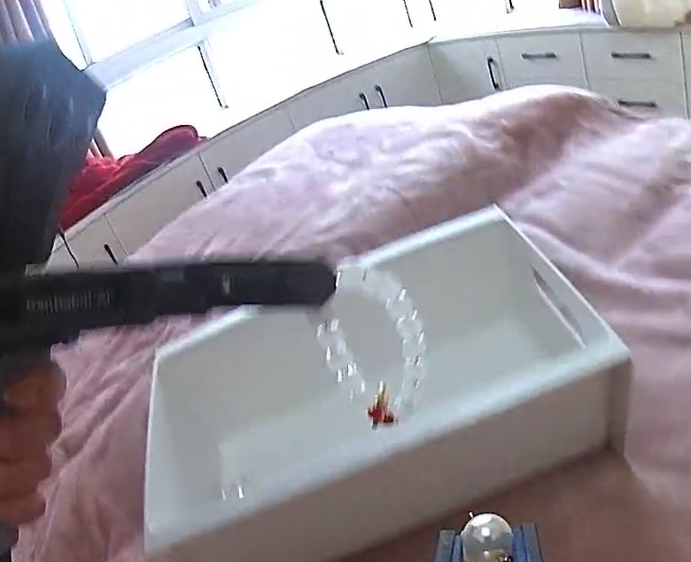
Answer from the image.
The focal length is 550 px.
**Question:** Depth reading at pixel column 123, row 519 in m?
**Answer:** 0.424 metres.

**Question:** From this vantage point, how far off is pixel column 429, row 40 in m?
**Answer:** 2.126 metres.

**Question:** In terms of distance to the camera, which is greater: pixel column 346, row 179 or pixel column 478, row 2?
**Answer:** Pixel column 478, row 2.

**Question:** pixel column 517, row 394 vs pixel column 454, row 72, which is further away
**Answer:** Pixel column 454, row 72.

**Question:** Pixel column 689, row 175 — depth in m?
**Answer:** 0.565 metres.

